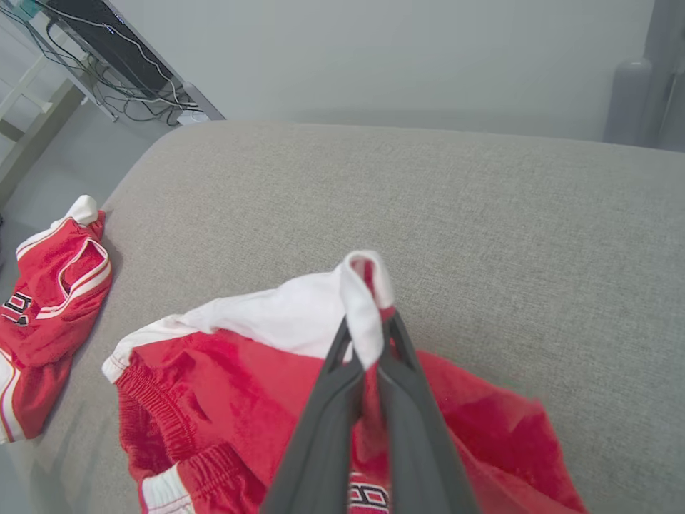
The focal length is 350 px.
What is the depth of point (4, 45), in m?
1.669
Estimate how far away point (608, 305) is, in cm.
18.5
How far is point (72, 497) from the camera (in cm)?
29.3
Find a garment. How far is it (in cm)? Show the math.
Position in the image: (47, 315)
Opposite edges: (0, 442), (88, 197)
Size in pixels = √((88 − 0)² + (442 − 197)²) = 260 px
Physical size ≈ 29.2 cm
Depth = focal length × physical size ÷ size in pixels = 350 × 29.2 ÷ 260 = 39.3 cm
